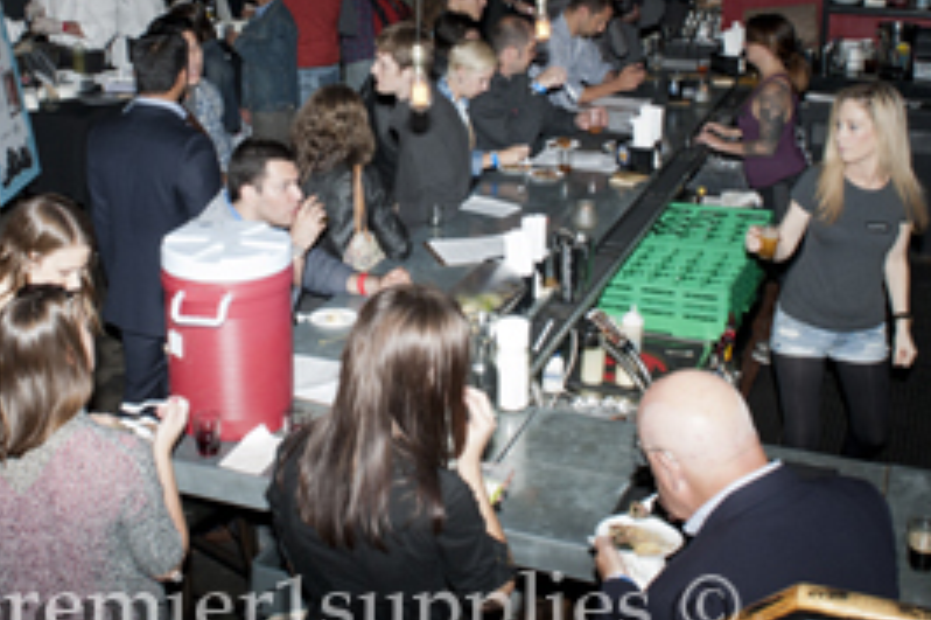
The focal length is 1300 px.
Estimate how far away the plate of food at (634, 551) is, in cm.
285.4
